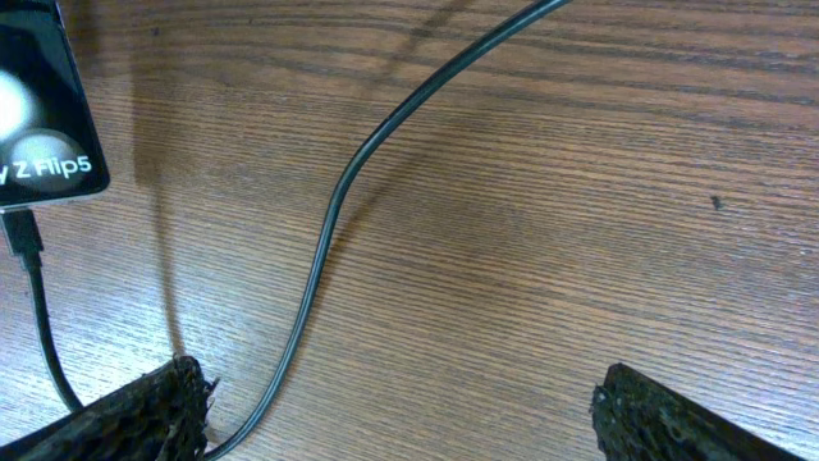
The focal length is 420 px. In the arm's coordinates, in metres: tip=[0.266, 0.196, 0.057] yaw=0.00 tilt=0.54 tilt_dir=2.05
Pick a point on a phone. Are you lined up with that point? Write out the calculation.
Phone: pixel (53, 160)
Going straight down, the gripper lands at: (452, 329)
Error right in the image ≈ -0.157 m
Error up in the image ≈ 0.066 m
Image right, in the arm's axes = (cos(yaw), sin(yaw)) = (cos(0.00), sin(0.00)) = (1.000, 0.000)
Image up, in the arm's axes = (-sin(yaw), cos(yaw)) = (0.000, 1.000)
Move = error right × image right + error up × image up = -0.157 × (1.000, 0.000) + 0.066 × (0.000, 1.000) = (-0.157, 0.066) m
Target = tip + move = (0.266, 0.196) + (-0.157, 0.066) = (0.109, 0.262) m
Distance to move = √((-0.157)² + 0.066²) = 0.170 m
Lined up (within 0.02 m)? 0.170 ≥ 0.02, so no
